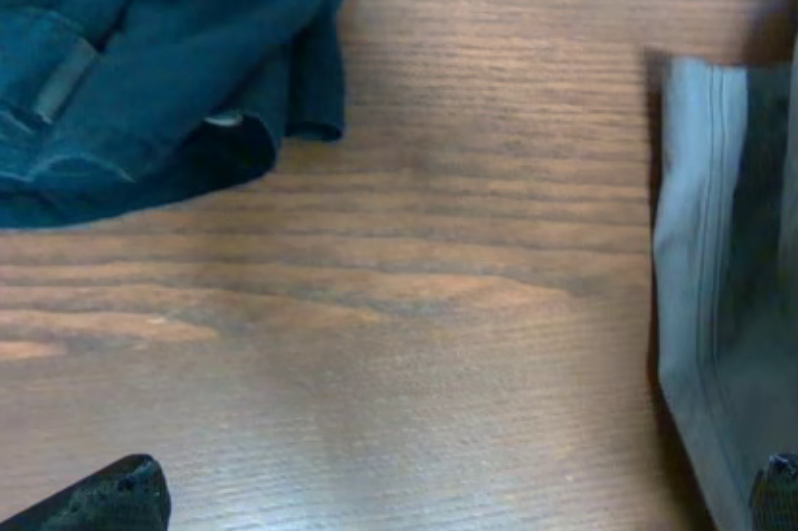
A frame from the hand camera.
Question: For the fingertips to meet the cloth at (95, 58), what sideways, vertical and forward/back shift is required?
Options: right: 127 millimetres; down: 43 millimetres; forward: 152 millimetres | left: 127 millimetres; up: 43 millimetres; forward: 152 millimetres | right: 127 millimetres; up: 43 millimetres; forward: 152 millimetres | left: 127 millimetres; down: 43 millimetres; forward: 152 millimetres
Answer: left: 127 millimetres; up: 43 millimetres; forward: 152 millimetres

